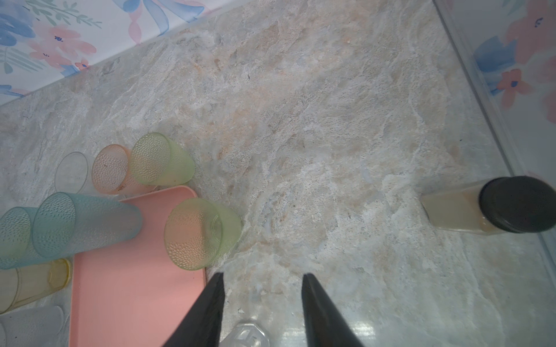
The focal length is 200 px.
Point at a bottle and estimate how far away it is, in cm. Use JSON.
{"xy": [470, 216], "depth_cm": 18.2}
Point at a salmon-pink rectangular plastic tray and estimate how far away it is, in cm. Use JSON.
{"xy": [134, 295], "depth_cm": 33.7}
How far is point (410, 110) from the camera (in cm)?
28.4
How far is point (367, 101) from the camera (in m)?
0.302
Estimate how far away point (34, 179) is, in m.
0.462
